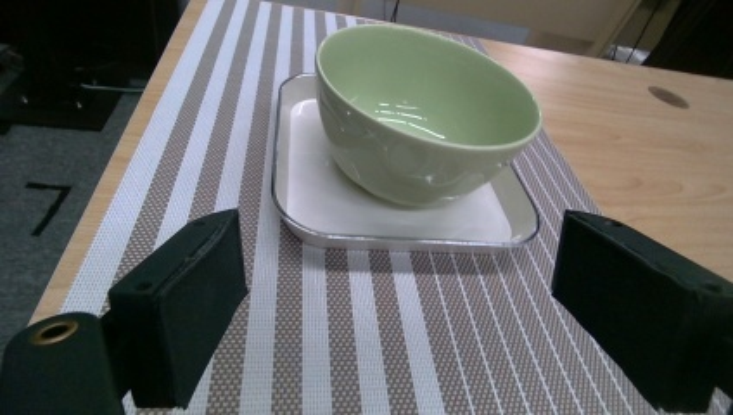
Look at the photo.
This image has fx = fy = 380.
farther from camera: the small white square plate @ (329, 196) or the light green bowl @ (424, 111)? Format: JSON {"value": "light green bowl"}
i need the depth for the surface at (52, 106)
Measure in cm. Format: JSON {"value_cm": 108.0}
Of the surface at (99, 85) and the surface at (341, 341), which one is farther from the camera? Format: JSON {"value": "surface at (99, 85)"}
Depth of the striped placemat @ (363, 319) from the viewer, in cm? Format: JSON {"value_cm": 16.9}
Report the depth value at the surface at (351, 109). Measure in cm. Format: JSON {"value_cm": 16.4}
Which is farther away in this picture, the surface at (599, 362) or the surface at (431, 52)? Format: JSON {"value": "surface at (431, 52)"}
What's the depth to the surface at (680, 172), in cm? Format: JSON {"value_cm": 32.9}
